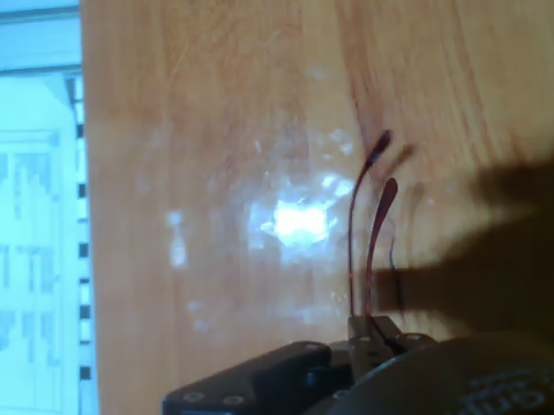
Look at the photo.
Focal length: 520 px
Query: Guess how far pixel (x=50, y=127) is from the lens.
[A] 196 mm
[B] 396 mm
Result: B
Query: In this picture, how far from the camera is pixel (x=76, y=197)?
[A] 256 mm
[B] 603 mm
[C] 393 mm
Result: C
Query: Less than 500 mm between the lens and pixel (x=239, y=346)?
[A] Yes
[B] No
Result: A
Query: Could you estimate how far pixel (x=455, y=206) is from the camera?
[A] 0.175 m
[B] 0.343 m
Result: B
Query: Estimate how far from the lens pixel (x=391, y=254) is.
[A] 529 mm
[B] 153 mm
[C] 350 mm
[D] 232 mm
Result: C
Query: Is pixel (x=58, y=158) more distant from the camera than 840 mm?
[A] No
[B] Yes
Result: A
